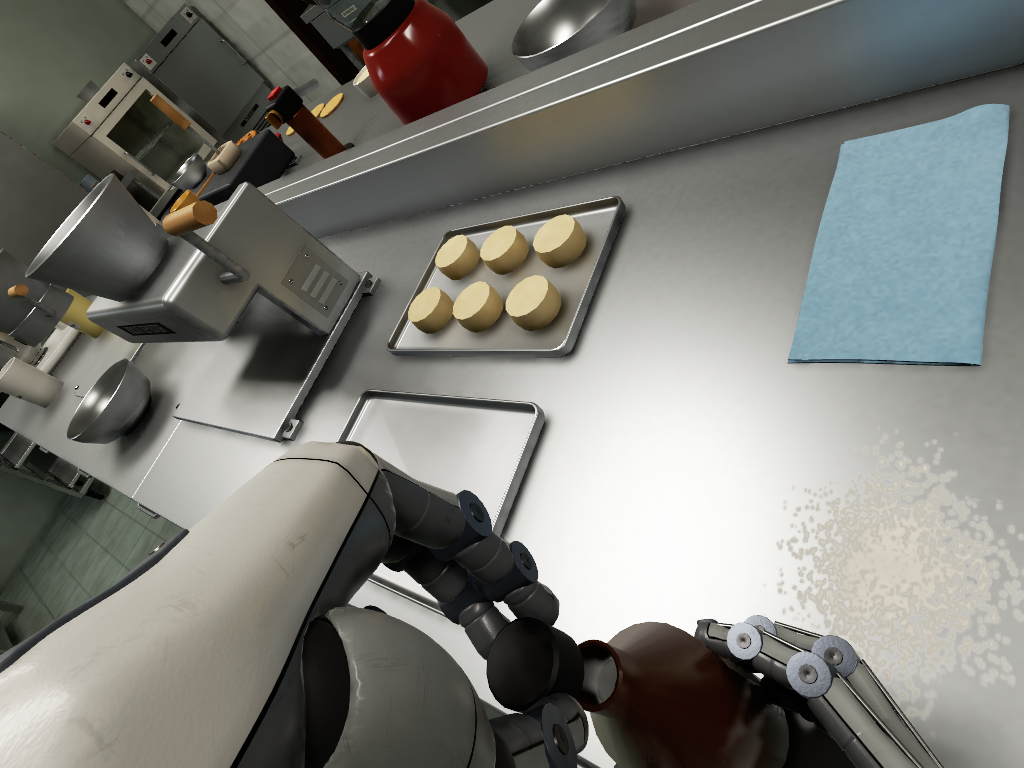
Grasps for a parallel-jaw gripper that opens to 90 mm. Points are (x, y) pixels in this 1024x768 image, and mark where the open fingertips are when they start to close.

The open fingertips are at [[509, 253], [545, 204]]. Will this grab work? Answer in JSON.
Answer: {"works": false, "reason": "finger_hits_object"}

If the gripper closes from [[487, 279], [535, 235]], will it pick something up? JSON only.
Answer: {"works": true}

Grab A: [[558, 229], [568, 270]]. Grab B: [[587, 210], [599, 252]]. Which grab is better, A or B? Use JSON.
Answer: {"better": "A", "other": "slips"}

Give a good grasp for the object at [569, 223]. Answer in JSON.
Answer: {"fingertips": [[537, 270], [593, 224]]}

